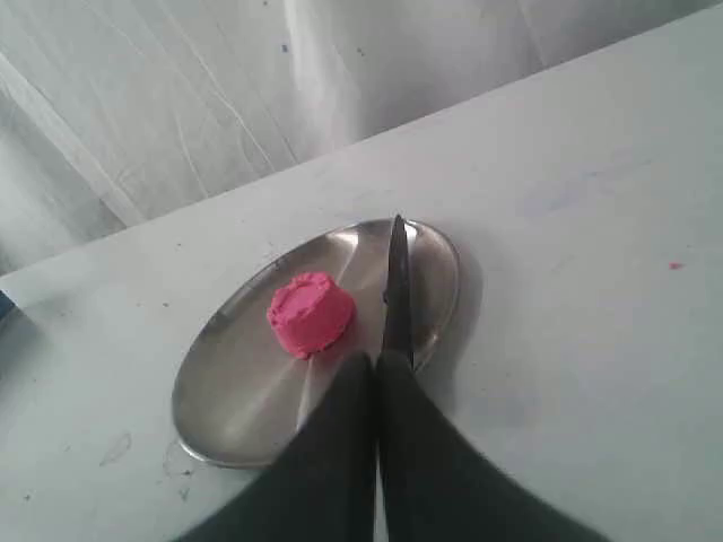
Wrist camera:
Identify whichever of point (60,45) and point (389,68) lies farther from the camera. Reply in plain English. Point (60,45) is more distant.
Tell me the distance from the camera to point (342,271). [inches] Reply in plain English. Around 19.9 inches.
Could you tell me how far apart point (389,68) and point (342,271) really are? [inches] Reply in plain English. It comes to 14.9 inches.
distance from point (628,373) to point (60,45)? [inches] Reply in plain English. Approximately 36.8 inches.
Find the distance between point (18,188) and the camera. [inches] Reply in plain English. About 43.6 inches.
